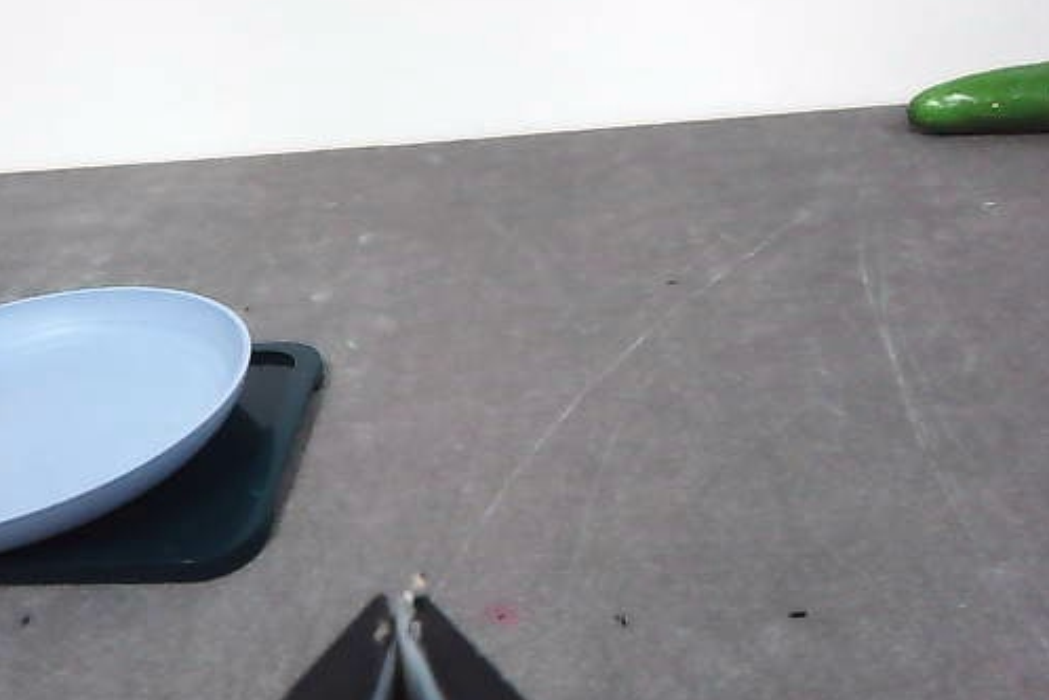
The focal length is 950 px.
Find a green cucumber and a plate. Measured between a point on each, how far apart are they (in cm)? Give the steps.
Green cucumber: pixel (1012, 100), depth ≈ 62.2 cm
Plate: pixel (53, 405), depth ≈ 42.3 cm
Gap across the image ≈ 59.1 cm
Depth gap = 62.2 - 42.3 = 19.9 cm
Total distance = √(gap across the image² + depth gap²) = √(59.1² + 19.9²) = 62.4 cm
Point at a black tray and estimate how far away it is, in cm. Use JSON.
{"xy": [203, 523], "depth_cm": 34.9}
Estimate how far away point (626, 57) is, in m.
0.709
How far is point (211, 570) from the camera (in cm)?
33.2
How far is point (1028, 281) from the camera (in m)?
0.457
